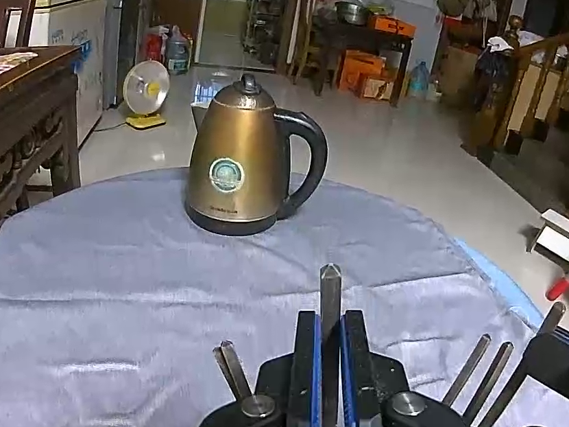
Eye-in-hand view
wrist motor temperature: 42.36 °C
Input: Estimate depth: the bronze electric kettle at (249, 163). In millimeters, please. A rough figure will do. Tell me briefly.
Output: 603 mm or so.
Input: How far do you reckon the bronze electric kettle at (249, 163) is from the grey cloth at (105, 327) (millimeters)? A rough figure will do. Tell me briefly.
Output: Around 306 mm.
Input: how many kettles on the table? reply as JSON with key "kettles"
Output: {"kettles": 1}
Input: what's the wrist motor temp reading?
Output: The wrist motor temperature reads 42.36 °C.
Input: I'd like to know the width of the bronze electric kettle at (249, 163). In millimeters, please. A rough figure will do. Answer in a sentence.
Output: It's about 208 mm across.
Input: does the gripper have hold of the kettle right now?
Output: no, not touching it
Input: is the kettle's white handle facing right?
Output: The handle does face right, but it's black, not white.
